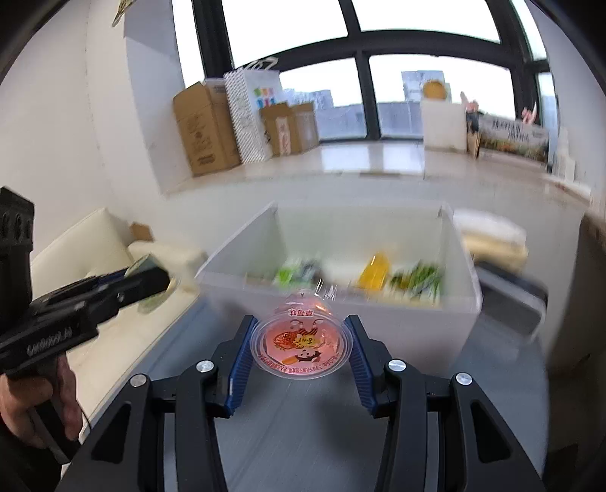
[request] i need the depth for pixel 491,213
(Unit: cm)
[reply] 36.0 cm
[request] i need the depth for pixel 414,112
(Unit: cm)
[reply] 74.5 cm
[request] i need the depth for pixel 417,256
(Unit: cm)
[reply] 33.9 cm
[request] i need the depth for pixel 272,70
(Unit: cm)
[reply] 76.6 cm
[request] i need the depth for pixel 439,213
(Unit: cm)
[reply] 29.1 cm
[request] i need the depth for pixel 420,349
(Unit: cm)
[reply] 18.3 cm
